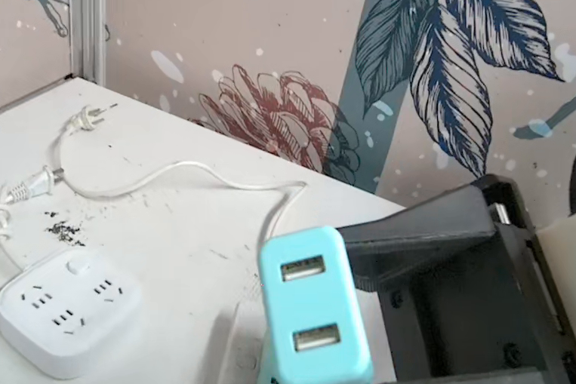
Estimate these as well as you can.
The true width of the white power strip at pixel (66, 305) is 0.10 m.
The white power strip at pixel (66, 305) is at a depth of 0.42 m.
